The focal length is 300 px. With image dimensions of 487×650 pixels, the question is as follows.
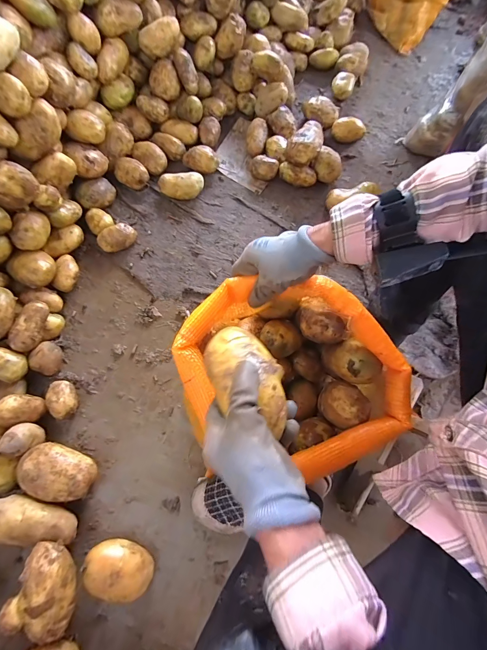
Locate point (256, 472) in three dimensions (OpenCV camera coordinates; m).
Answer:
(0.010, 0.113, 0.235)

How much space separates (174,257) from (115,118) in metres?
0.39

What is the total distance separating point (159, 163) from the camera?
0.74 metres

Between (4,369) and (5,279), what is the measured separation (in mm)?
192

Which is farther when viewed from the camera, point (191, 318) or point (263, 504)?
point (191, 318)

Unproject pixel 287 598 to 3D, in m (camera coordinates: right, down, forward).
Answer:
(0.026, 0.166, 0.188)

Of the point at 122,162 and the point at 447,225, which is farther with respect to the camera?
the point at 122,162

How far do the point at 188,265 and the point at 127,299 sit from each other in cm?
15.7

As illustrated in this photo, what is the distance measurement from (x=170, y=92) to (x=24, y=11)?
298 mm

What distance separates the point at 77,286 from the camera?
673 millimetres

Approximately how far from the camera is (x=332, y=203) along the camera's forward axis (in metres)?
0.72

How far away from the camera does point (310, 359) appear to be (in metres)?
0.52

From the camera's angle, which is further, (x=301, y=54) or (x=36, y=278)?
(x=301, y=54)

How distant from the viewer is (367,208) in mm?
313

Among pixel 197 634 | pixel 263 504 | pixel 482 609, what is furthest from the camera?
pixel 197 634

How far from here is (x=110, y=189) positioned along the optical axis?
2.338 ft

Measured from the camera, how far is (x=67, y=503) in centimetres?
51.3

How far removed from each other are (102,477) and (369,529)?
48.0 cm

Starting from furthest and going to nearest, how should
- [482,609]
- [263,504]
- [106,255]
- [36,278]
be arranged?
1. [106,255]
2. [36,278]
3. [482,609]
4. [263,504]

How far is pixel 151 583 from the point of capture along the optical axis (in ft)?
1.65

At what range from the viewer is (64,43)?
1.959ft

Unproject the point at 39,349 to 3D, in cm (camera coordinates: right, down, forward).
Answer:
(-39.1, 4.6, 57.0)

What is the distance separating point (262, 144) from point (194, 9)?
0.34 metres
